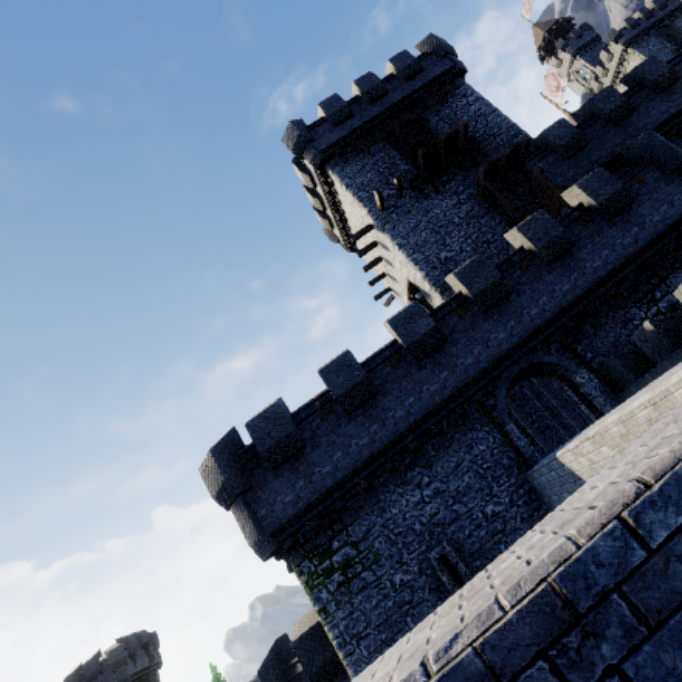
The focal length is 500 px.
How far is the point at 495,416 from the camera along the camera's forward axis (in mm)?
16769

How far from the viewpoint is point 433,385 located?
56.0 ft

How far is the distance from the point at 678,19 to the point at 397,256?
211 feet

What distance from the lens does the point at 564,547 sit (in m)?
1.52

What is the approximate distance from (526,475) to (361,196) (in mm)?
16932

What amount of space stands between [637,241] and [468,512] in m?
11.4

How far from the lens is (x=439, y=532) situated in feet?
52.7

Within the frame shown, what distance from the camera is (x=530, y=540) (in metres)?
2.06

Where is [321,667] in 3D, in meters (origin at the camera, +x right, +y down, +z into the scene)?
(-0.54, 11.28, 18.70)

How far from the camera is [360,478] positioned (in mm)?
16718

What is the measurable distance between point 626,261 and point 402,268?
12.2 meters

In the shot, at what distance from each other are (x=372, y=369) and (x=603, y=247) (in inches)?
380

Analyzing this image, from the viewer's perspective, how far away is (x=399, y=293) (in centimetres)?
3236

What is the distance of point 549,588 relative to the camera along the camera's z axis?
1464mm

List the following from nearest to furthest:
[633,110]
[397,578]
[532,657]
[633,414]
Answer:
[532,657]
[633,414]
[397,578]
[633,110]

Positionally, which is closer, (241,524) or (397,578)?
(397,578)

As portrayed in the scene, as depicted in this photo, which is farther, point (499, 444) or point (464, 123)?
point (464, 123)

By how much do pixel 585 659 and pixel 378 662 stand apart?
3.50 feet

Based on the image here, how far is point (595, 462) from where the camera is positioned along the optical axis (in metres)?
8.40

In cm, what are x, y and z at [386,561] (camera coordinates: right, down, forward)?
(152, 680, 1617)

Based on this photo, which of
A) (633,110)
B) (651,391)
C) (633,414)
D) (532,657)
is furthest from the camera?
(633,110)

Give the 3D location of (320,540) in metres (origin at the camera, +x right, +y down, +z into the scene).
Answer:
(-0.57, 6.26, 16.69)

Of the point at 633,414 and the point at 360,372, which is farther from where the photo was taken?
the point at 360,372
